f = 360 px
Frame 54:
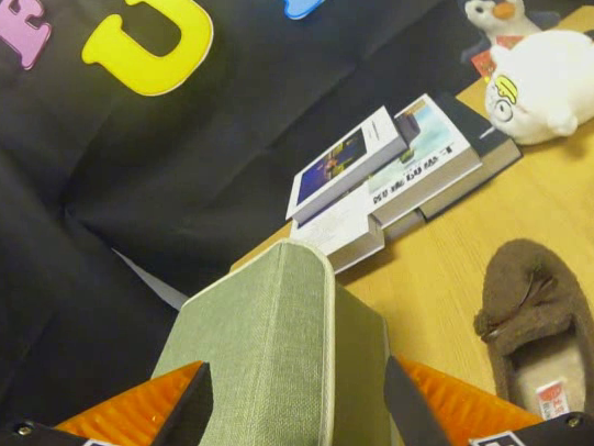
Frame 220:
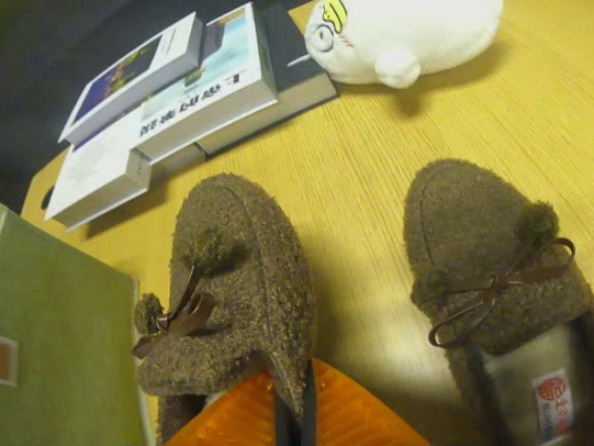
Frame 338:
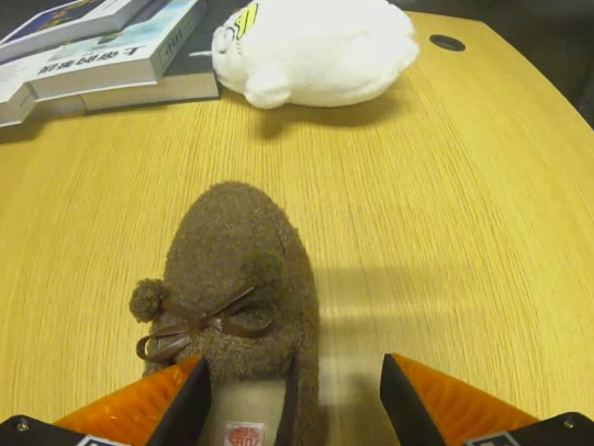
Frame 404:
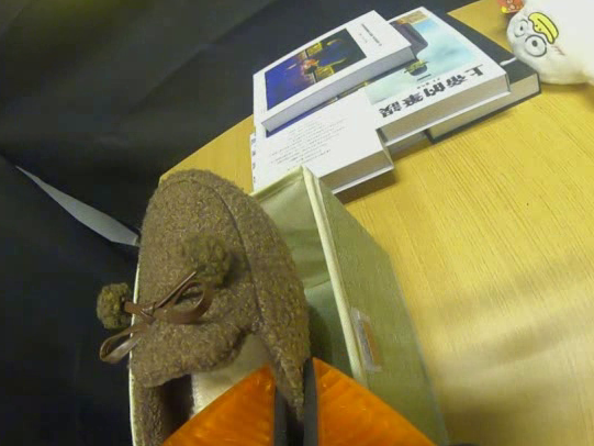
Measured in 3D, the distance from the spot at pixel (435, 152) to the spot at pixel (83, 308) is 875mm.
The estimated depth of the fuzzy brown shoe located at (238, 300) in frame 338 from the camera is 148mm.
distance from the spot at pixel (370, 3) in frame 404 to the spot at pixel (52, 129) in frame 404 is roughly 796mm
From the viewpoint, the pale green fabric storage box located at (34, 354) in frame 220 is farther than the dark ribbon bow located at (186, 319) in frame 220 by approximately 51mm.
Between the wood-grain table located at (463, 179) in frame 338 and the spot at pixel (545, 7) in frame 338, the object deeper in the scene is the spot at pixel (545, 7) in frame 338.
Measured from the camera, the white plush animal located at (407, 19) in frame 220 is 243mm away.
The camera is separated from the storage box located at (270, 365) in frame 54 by 212mm.
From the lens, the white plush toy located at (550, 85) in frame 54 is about 309mm away.
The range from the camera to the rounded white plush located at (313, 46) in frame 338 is 263mm.
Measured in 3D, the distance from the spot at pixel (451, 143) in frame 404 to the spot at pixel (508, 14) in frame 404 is 266mm.
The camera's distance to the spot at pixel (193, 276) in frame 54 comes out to 1137mm.
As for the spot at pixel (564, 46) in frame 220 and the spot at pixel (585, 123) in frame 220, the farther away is the spot at pixel (564, 46) in frame 220.
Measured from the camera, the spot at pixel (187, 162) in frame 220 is 386mm away.
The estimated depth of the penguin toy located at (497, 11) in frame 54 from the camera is 362mm.
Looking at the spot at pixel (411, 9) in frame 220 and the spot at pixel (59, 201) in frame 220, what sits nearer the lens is the spot at pixel (411, 9) in frame 220.
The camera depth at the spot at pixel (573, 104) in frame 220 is 225mm.
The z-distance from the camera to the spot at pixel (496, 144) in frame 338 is 300mm.
